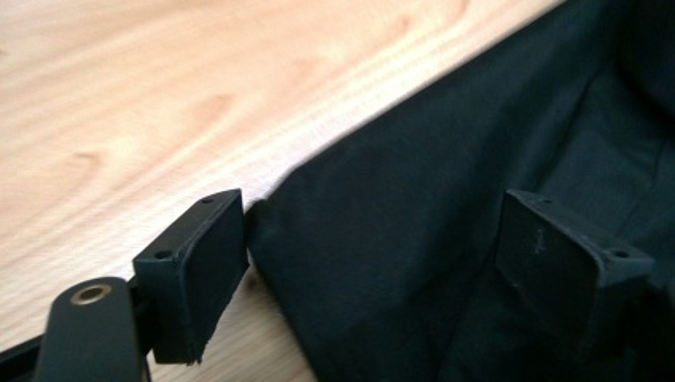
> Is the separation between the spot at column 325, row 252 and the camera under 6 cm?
No.
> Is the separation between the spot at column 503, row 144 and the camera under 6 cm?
No.
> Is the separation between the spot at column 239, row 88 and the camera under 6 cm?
No.
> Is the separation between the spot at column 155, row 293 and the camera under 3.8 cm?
No.
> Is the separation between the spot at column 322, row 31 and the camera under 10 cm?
No.
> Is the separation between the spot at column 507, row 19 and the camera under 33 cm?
Yes.
